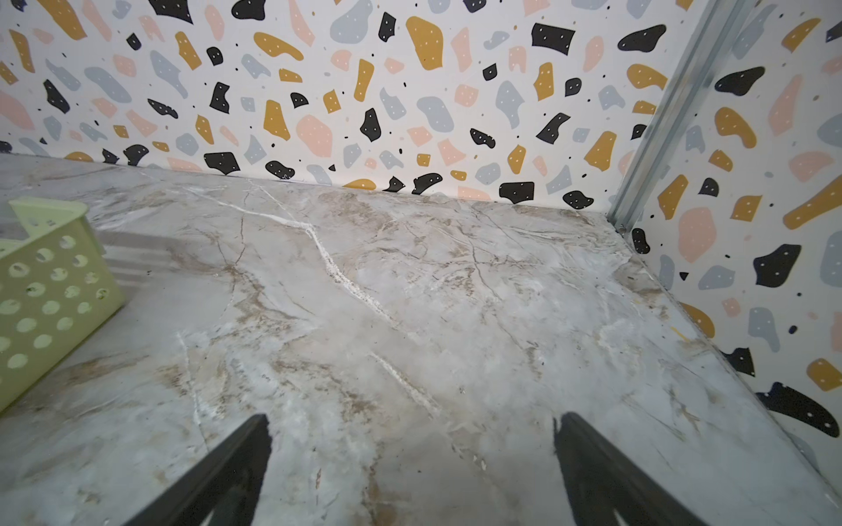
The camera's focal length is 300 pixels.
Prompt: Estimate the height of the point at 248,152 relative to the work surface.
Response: It's 20 millimeters up.

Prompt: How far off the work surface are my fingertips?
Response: The tips are 105 millimeters up.

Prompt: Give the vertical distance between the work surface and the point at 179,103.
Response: Its height is 81 millimeters.

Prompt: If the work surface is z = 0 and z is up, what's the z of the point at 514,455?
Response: Its height is 0 millimeters.

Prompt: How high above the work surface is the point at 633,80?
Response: It's 159 millimeters up.

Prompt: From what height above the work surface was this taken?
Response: The camera is at 202 millimeters.

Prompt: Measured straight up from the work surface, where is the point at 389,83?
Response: It's 131 millimeters up.

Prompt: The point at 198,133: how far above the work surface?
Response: It's 42 millimeters up.

